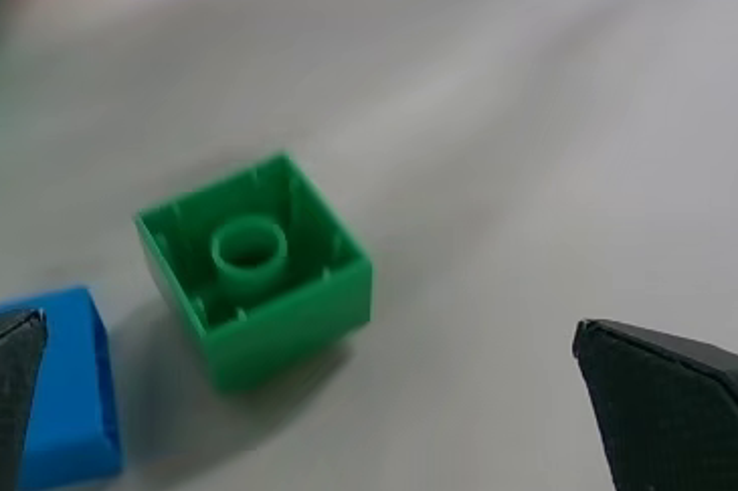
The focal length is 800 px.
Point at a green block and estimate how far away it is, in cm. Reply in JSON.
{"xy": [257, 271], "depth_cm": 15.1}
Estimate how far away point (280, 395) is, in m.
0.159
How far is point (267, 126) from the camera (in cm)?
20.4
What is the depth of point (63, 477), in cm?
15.0
